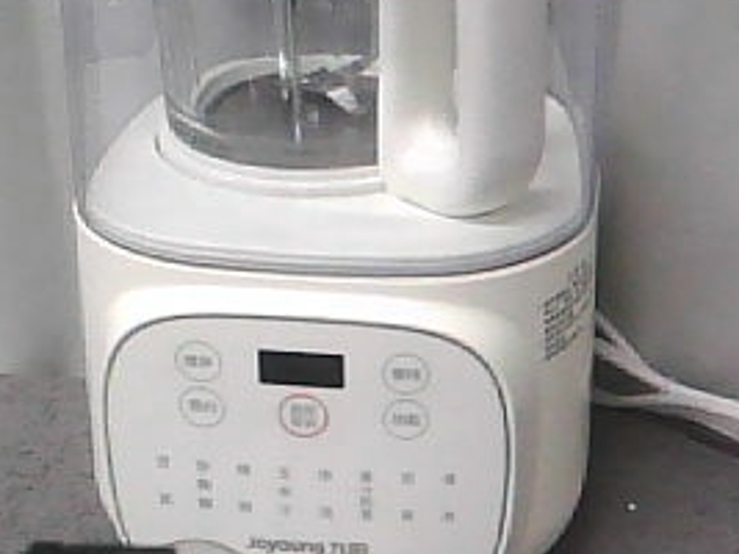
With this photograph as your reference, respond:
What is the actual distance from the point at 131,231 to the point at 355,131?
0.095 m

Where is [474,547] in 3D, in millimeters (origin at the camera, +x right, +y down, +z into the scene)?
(39, 100, 505)

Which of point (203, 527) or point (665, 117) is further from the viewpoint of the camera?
point (665, 117)

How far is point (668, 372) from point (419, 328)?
9.76 inches

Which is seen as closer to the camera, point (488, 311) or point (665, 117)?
point (488, 311)

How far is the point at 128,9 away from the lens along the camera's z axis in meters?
0.547

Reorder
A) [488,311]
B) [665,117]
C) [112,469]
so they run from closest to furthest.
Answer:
[488,311] → [112,469] → [665,117]

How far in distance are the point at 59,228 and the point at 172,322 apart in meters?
0.246

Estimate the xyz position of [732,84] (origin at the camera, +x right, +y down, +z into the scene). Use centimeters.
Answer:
(16.3, -8.7, 60.7)

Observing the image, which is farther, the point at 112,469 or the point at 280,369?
the point at 112,469

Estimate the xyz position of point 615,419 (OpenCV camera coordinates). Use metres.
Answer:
(0.122, 0.071, 0.674)

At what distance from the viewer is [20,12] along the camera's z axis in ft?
2.181

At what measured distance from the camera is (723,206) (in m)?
0.634

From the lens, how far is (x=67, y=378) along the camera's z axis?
72.4 cm

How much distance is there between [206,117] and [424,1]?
11.5cm

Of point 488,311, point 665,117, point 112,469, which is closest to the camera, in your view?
point 488,311

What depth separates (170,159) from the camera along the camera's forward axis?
1.741ft

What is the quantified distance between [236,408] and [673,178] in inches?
9.99

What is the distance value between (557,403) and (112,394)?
16.2 centimetres

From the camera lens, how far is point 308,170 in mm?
514

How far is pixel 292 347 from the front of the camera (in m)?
0.476

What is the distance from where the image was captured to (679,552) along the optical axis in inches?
23.06

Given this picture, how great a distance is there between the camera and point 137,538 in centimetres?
51.7
